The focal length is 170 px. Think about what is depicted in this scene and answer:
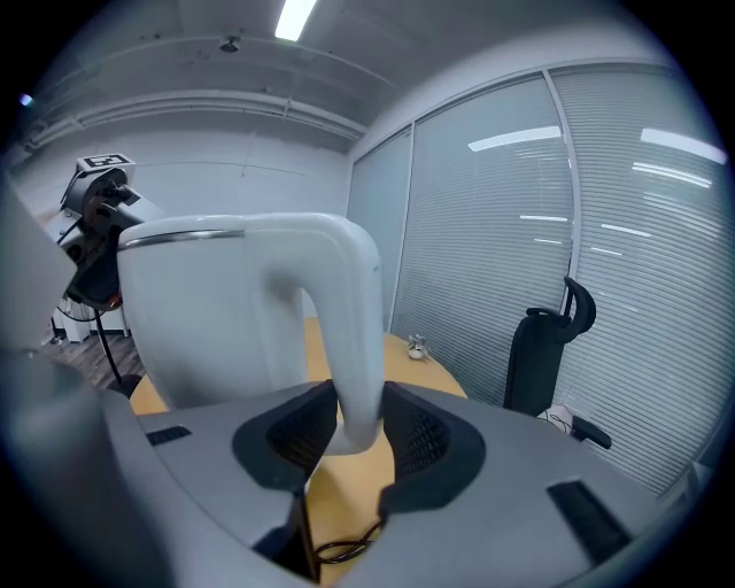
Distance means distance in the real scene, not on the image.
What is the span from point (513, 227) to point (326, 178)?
85.19 inches

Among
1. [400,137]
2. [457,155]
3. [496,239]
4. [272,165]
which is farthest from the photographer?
[272,165]

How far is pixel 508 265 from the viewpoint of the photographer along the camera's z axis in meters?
0.70

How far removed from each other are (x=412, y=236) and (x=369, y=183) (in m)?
0.95

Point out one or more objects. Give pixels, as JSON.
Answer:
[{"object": "white electric kettle", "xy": [206, 309]}]

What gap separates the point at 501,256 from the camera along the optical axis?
2.395 feet

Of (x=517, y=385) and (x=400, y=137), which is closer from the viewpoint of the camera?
(x=517, y=385)

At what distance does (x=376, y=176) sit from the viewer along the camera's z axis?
158.8 centimetres

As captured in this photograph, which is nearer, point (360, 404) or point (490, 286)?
point (360, 404)

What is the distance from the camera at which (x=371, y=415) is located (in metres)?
0.10

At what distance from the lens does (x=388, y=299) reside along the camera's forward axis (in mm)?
1465

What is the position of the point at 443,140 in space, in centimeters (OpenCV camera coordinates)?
(54.7, -108.1, 91.9)

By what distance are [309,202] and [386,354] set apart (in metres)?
2.05

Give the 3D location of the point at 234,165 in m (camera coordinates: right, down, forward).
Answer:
(-1.541, -1.516, 1.469)

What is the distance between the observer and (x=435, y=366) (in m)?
0.60

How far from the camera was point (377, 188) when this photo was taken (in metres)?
1.58

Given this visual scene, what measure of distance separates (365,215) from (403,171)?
617mm

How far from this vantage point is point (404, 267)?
4.297ft
